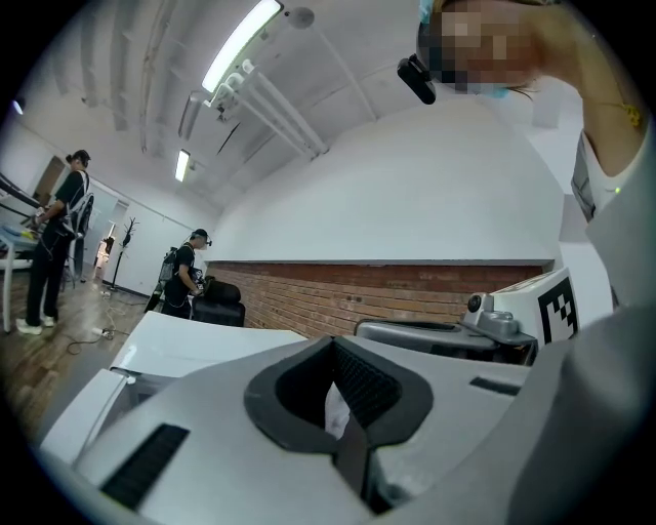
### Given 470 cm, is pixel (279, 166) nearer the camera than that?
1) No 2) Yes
2

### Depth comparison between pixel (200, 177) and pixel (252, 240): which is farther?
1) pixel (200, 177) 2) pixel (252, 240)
1

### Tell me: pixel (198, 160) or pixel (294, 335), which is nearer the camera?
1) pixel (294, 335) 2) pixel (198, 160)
1

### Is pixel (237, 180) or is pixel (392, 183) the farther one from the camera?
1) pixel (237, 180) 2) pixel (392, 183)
1

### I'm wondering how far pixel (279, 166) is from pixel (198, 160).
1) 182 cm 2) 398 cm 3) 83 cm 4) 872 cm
1

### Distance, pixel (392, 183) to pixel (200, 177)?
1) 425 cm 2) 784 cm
1

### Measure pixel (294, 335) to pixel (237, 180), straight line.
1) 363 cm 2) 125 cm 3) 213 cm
1

